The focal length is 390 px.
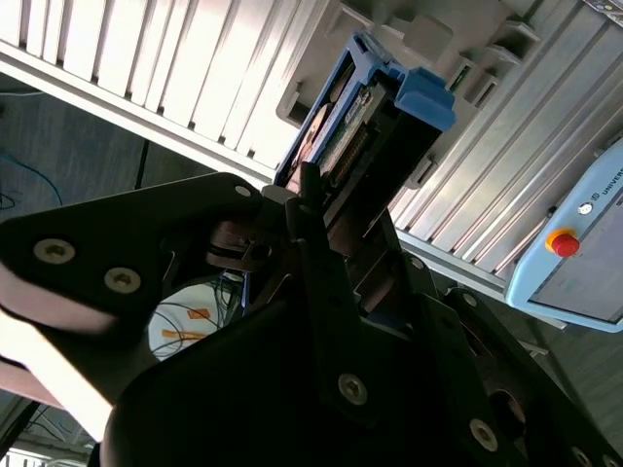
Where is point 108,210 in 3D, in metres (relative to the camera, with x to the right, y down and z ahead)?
(-0.044, -0.004, 0.083)

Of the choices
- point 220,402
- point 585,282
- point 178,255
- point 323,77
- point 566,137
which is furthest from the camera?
point 585,282

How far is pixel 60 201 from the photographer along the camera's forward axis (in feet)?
4.906

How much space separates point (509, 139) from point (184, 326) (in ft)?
4.736

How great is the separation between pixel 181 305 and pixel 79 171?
0.633 metres

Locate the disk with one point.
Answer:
[370, 127]

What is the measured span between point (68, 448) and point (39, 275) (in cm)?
117.1

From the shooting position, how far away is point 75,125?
1.328 meters

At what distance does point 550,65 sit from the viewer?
0.421 m

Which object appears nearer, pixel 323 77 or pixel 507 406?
pixel 507 406

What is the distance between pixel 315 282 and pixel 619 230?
0.571 meters

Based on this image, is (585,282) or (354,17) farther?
(585,282)

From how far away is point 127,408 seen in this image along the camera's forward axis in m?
0.055

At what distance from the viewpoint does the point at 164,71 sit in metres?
0.439

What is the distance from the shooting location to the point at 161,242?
0.084m

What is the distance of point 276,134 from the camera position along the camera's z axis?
1.553 feet

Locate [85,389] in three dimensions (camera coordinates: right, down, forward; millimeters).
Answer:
(-37, 26, 63)

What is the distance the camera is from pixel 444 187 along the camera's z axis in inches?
19.78
